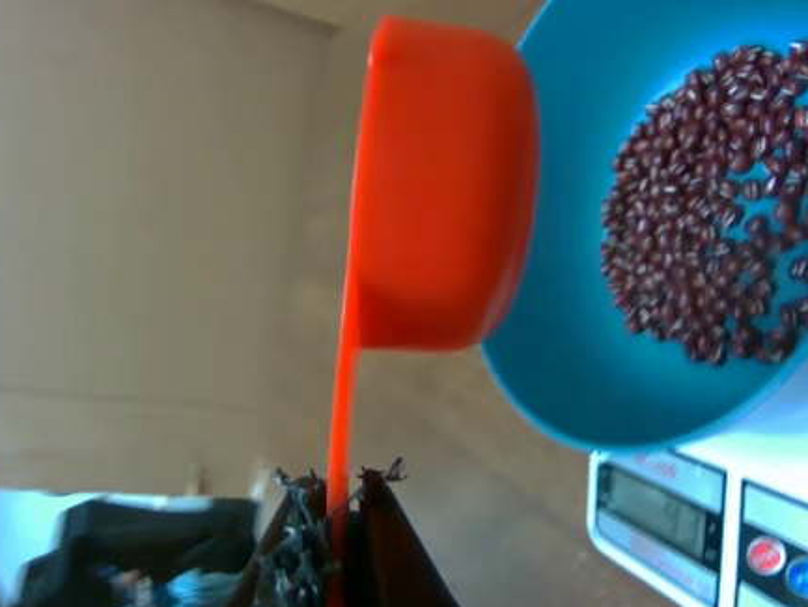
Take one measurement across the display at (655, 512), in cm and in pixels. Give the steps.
Real span: about 4.6 cm
Endpoints: (609, 489), (705, 537)
Span in the image = sqrt((705 - 609)^2 + (537 - 489)^2) = 107 px
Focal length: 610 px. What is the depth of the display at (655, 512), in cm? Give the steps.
Depth = focal length * real span / span in the image = 610 * 4.6 / 107 = 26.2 cm
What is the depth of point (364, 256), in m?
0.092
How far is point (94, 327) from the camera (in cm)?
89.1
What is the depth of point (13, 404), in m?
0.871
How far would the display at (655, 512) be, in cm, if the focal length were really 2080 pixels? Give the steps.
Depth = focal length * real span / span in the image = 2080 * 4.6 / 107 = 89.4 cm
